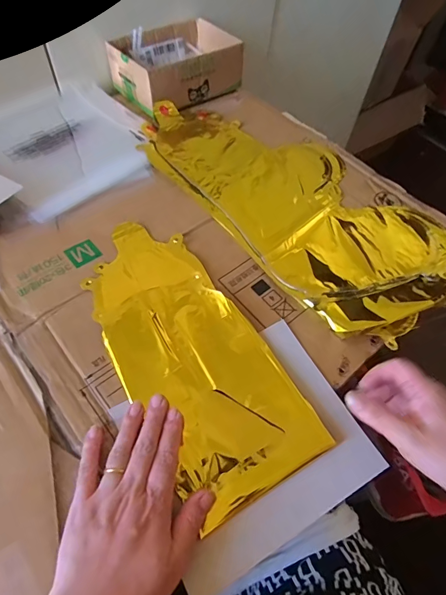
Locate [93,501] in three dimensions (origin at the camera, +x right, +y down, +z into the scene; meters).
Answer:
(-0.098, 0.154, 0.282)

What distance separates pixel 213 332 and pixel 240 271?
0.09m

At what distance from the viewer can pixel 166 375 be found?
14.02 inches

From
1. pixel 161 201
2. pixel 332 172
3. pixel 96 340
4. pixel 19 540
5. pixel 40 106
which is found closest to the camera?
pixel 19 540

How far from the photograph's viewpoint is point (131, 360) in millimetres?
360

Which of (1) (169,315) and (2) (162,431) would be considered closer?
(2) (162,431)

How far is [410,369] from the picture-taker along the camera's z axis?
32.9cm

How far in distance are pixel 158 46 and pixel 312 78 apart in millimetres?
973

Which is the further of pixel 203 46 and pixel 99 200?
pixel 203 46

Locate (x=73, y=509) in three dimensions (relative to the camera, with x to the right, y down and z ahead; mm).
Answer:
(-113, 160, 281)

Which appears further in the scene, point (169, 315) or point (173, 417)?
point (169, 315)

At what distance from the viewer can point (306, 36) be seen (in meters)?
1.34

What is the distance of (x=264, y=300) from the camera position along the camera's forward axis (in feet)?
1.36

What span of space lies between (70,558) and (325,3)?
5.117ft

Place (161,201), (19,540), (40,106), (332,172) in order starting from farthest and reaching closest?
(40,106), (332,172), (161,201), (19,540)

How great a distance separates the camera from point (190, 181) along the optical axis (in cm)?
50.5

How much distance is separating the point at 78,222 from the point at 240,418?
1.006 feet

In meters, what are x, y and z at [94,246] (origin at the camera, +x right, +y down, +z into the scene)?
(-0.152, -0.060, 0.441)

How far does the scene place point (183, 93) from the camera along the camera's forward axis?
597mm

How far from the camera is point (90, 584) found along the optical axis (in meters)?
0.24

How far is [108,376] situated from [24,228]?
0.742ft

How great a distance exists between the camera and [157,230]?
454mm

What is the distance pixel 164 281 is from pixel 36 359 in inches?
5.81
